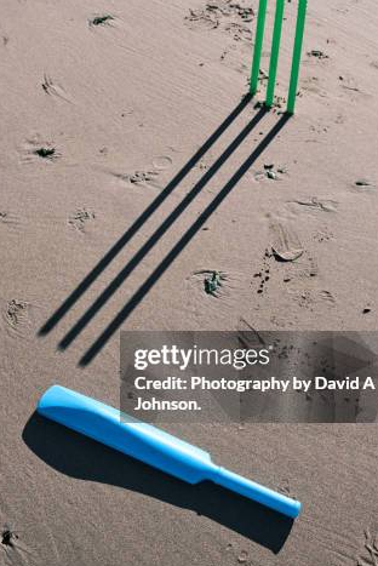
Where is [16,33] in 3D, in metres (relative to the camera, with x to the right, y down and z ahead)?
(-1.49, -2.15, 6.45)

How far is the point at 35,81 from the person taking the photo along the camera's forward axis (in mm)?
5974

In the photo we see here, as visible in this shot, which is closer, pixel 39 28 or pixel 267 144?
pixel 267 144

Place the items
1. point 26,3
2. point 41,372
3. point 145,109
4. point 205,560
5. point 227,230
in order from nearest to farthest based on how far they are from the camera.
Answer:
point 205,560 → point 41,372 → point 227,230 → point 145,109 → point 26,3

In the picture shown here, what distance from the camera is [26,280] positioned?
4508 mm

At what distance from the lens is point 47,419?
3855 millimetres

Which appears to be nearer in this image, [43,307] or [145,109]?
[43,307]

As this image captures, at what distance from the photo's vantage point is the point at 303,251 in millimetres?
4742

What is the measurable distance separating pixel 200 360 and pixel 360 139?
235cm

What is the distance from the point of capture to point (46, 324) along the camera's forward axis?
428 cm

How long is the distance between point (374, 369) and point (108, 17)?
161 inches

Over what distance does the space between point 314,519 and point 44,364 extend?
160 cm

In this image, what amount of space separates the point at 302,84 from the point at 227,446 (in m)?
3.30

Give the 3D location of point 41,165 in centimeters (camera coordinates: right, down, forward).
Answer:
(-103, -82, 526)

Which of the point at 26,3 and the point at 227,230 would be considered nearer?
the point at 227,230

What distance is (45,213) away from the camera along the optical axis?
193 inches

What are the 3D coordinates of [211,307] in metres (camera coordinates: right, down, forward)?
(0.13, 0.14, 4.39)

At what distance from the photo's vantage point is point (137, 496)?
361 centimetres

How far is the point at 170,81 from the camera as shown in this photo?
6.01m

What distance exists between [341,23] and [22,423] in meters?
4.61

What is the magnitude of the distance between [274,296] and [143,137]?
1.75m

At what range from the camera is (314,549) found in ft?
11.4

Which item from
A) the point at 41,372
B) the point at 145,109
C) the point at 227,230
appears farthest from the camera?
the point at 145,109
